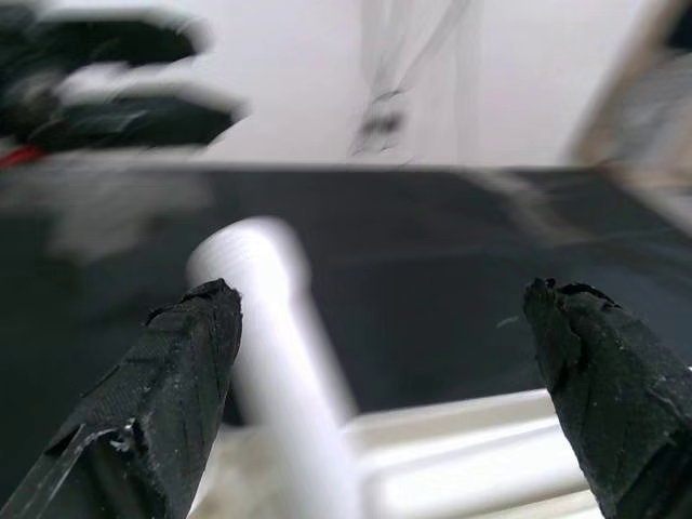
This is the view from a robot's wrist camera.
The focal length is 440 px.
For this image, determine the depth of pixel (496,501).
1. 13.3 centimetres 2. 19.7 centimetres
2
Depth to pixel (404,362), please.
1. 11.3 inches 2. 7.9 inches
1
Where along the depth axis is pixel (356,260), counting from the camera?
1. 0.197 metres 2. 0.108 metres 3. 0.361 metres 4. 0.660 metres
3
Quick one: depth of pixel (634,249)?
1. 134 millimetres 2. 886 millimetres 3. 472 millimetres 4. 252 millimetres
3
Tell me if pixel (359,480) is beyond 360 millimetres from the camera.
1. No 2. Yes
1
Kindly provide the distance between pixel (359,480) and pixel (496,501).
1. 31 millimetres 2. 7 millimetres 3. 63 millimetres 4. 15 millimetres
3
